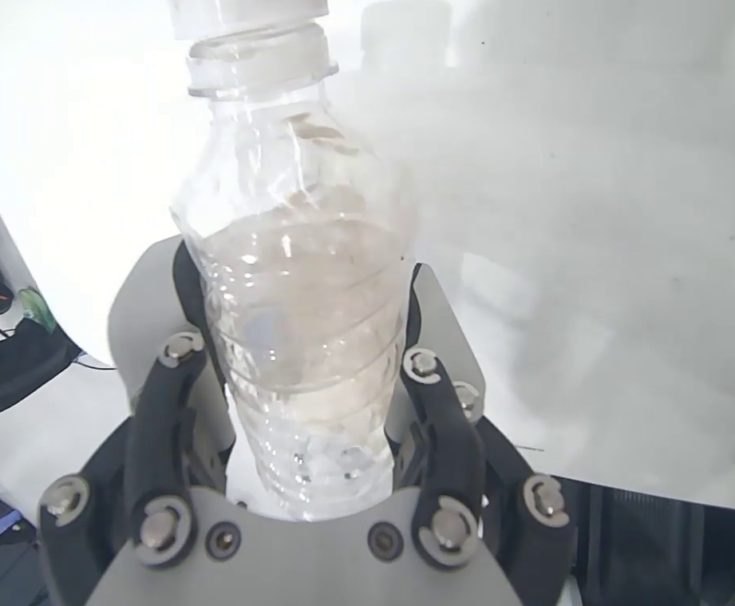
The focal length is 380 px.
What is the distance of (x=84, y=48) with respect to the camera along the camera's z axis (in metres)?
0.15

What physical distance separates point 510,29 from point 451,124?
3.3 cm

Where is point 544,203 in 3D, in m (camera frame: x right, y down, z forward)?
(0.065, -0.037, 0.147)

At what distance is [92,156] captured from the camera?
19.0 cm

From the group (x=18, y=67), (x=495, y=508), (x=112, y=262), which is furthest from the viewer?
(x=112, y=262)

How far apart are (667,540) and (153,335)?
80.8 cm

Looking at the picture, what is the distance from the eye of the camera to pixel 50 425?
2.03 meters

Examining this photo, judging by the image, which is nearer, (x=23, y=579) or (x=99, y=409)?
(x=99, y=409)

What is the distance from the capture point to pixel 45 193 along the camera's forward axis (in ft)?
0.71

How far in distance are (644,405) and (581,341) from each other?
4.4 cm

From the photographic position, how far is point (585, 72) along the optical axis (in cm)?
12.1

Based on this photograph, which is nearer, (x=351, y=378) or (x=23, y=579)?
(x=351, y=378)

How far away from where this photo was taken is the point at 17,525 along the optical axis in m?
3.30

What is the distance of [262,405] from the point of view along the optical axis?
111mm

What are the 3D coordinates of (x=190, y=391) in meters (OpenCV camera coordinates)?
(-0.039, 0.020, 0.081)

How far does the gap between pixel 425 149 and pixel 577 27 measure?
2.29 inches

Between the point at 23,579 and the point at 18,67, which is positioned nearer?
the point at 18,67

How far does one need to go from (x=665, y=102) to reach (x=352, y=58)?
0.10 meters

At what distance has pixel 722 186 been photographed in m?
0.13

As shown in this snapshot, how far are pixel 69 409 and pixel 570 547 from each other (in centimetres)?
244.5

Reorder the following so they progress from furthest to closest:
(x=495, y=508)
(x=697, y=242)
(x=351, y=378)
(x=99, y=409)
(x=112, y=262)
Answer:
(x=99, y=409) > (x=112, y=262) > (x=697, y=242) > (x=351, y=378) > (x=495, y=508)

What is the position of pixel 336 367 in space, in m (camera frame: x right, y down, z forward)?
(-0.009, 0.018, 0.106)

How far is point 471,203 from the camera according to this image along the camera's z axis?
0.15 metres
